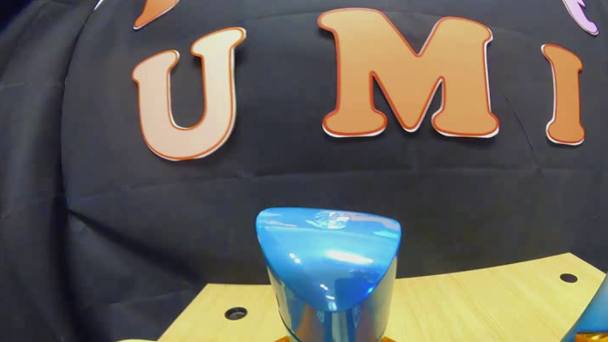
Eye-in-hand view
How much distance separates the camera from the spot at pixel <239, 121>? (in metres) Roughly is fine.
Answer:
0.58 m
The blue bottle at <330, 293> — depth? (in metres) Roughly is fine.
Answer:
0.07 m
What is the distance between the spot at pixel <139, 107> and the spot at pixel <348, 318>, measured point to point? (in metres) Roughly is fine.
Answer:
0.73 m
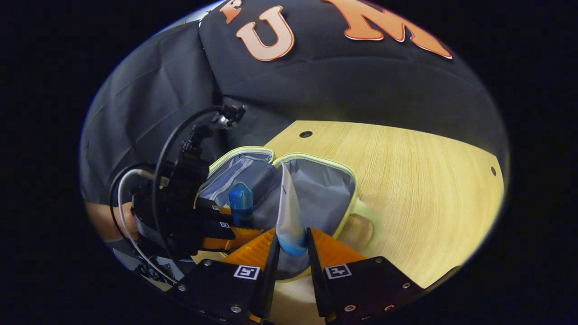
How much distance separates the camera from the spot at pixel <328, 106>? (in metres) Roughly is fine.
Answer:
0.50 m
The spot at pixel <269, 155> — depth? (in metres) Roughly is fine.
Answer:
0.41 m
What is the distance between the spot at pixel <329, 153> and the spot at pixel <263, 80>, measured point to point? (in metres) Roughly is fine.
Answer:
0.44 m
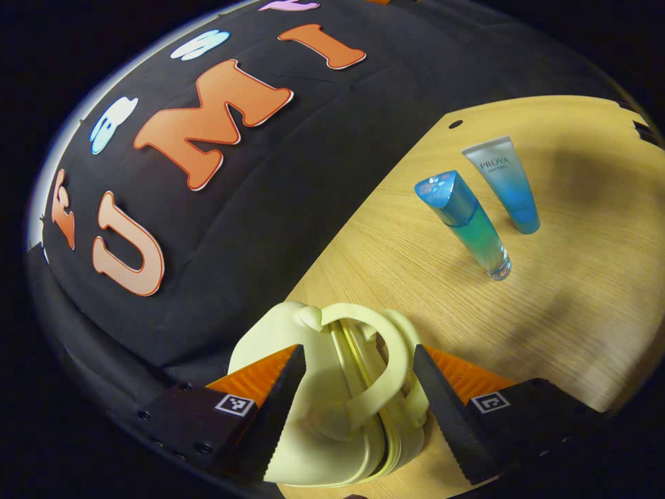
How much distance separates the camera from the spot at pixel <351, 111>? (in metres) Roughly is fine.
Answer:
0.54 m
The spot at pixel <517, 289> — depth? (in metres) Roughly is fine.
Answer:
0.18 m
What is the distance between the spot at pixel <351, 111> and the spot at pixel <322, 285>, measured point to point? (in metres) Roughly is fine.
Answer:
0.58 m
